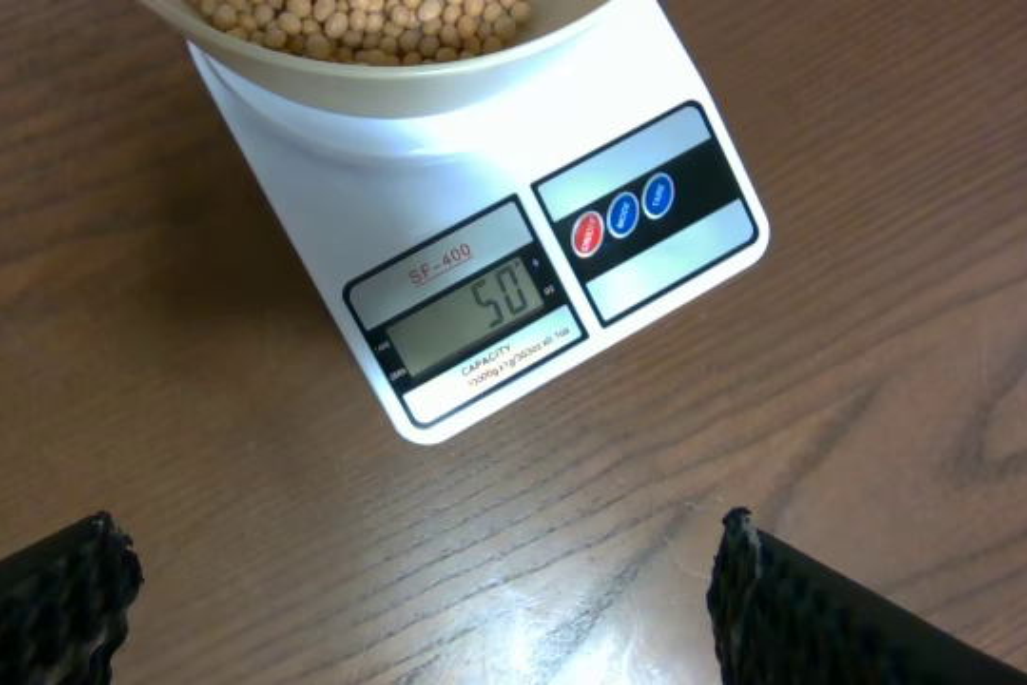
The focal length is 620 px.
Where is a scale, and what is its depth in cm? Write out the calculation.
Location: (510, 225)
Endpoints: (300, 254), (679, 46)
Size in the image = √((679 - 300)² + (254 - 46)²) = 432 px
True size ≈ 15.2 cm
Depth = focal length × true size / size in the image = 620 × 15.2 / 432 = 21.8 cm
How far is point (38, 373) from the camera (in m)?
0.211
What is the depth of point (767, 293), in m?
0.229
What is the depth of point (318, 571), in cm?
21.6
